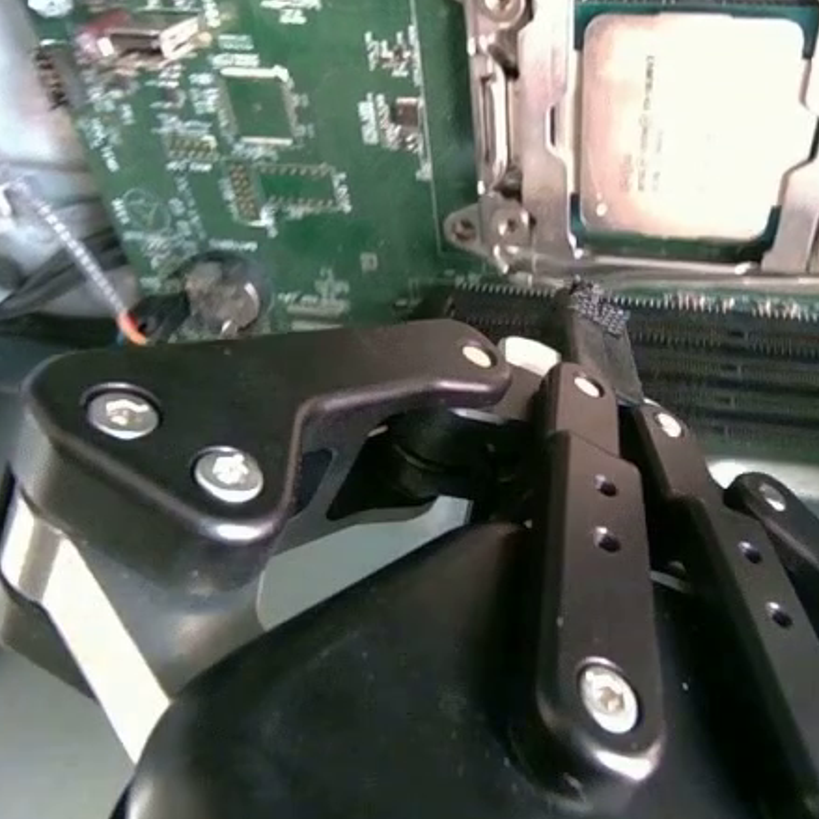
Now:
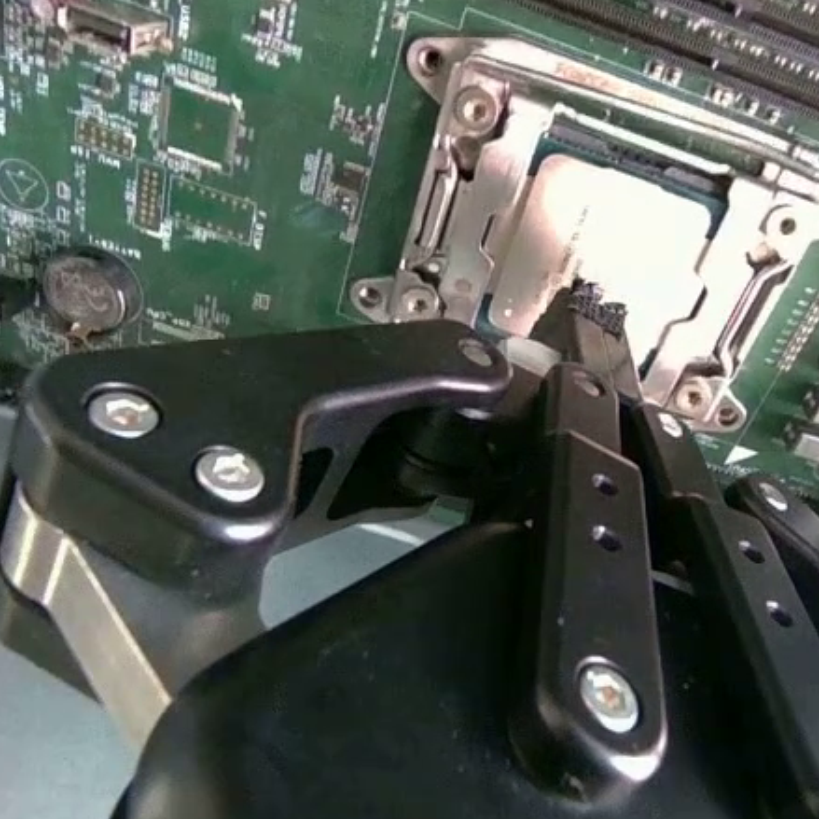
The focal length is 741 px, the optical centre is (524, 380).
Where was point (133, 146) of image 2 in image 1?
[213, 147]
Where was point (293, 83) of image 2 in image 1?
[323, 34]
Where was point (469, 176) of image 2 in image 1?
[515, 73]
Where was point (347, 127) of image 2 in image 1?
[387, 62]
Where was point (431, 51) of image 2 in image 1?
out of view
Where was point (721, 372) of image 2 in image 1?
out of view
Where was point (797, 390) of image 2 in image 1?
out of view
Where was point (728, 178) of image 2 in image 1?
out of view
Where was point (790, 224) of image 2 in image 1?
out of view
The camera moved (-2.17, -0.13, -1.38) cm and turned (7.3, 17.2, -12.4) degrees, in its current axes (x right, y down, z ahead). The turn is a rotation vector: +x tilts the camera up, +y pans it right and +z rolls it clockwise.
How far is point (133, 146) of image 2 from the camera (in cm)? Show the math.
In image 1: (213, 147)
Lens distortion: small
Without the rotation = (213, 147) rotated by (-7.3, -17.2, 12.4) degrees = (-13, 120)
Disparity in x = -13 - 133 = -146 px
Pixels from centre = -13 - 524 = -537 px
Depth = (focal length * move right - pixels from centre * move ahead) / disparity = (741 * (-2.17) - (-537) * (-1.38)) / (-146) = (-1607.97 - 741.06) / (-146) = -2349.03 / (-146) = 16.1 cm
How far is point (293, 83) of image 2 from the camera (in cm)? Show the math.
In image 1: (323, 34)
Lens distortion: small
Without the rotation = (323, 34) rotated by (-7.3, -17.2, 12.4) degrees = (156, 49)
Disparity in x = 156 - 293 = -137 px
Pixels from centre = 156 - 524 = -368 px
Depth = (focal length * move right - pixels from centre * move ahead) / disparity = (741 * (-2.17) - (-368) * (-1.38)) / (-137) = (-1607.97 - 507.84) / (-137) = -2115.81 / (-137) = 15.4 cm
